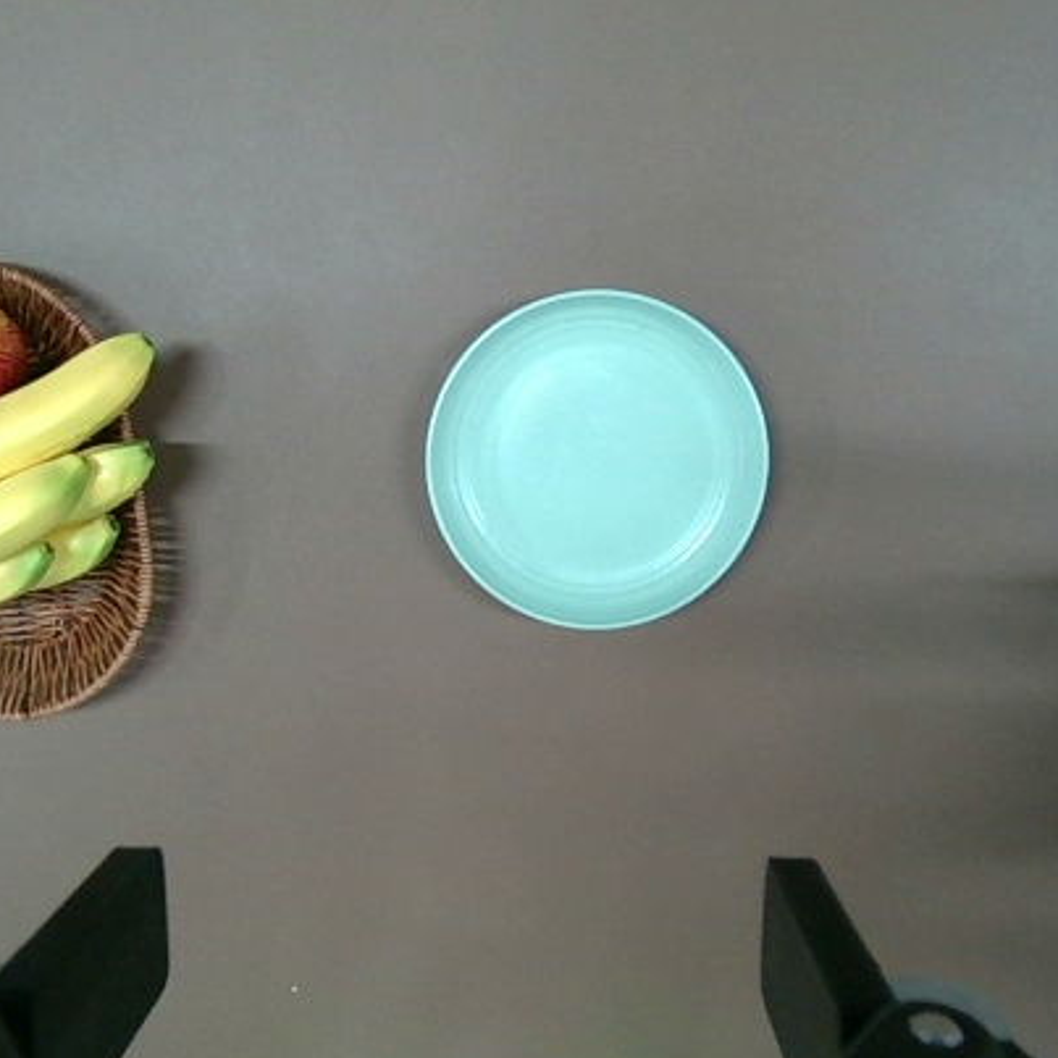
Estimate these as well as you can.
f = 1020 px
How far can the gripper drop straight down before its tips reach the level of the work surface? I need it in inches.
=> Approximately 18.3 in.
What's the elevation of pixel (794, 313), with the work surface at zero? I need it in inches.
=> Approximately 0.0 in.
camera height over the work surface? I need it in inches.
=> Approximately 24.2 in.
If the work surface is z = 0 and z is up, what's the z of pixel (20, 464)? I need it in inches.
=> Approximately 3.1 in.
